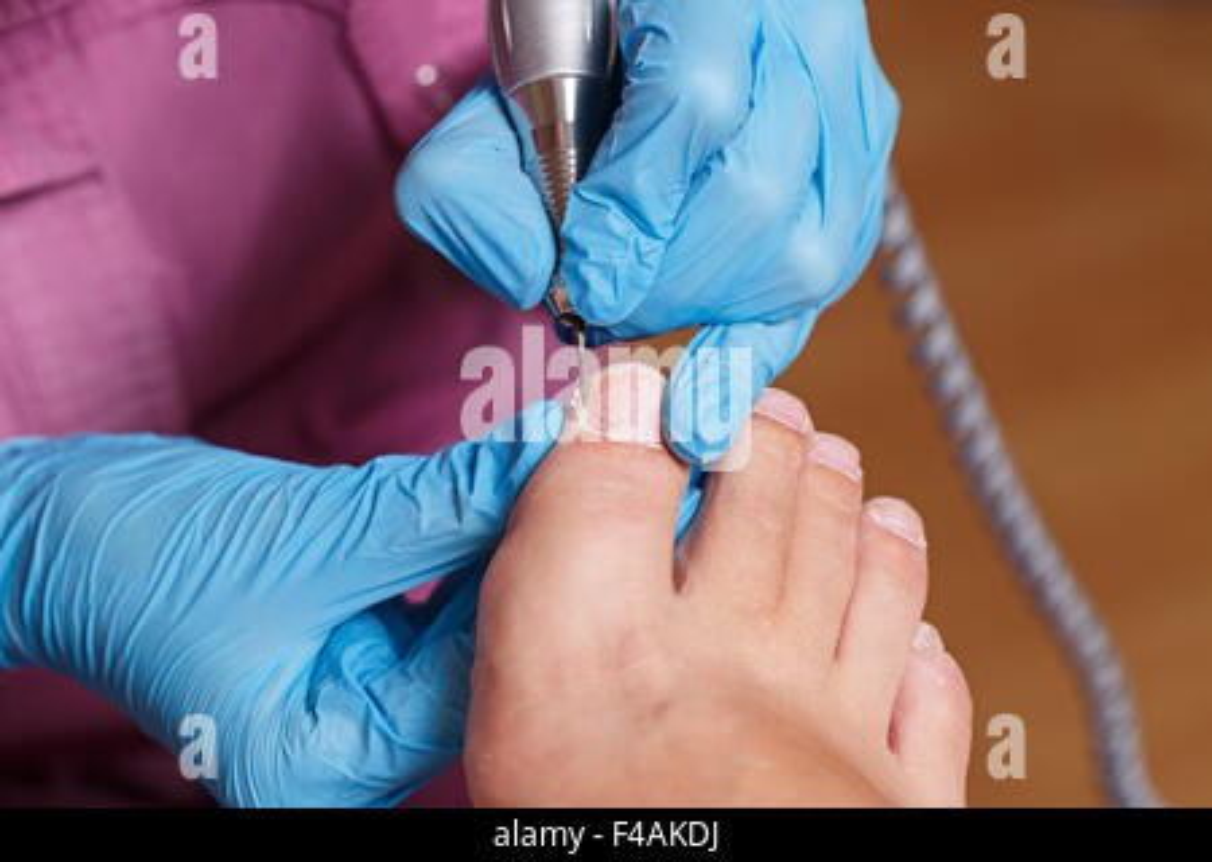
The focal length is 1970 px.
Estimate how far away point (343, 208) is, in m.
0.403
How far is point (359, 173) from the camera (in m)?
0.400
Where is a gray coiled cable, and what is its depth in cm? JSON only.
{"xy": [1011, 502], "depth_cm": 46.5}
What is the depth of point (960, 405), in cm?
44.0
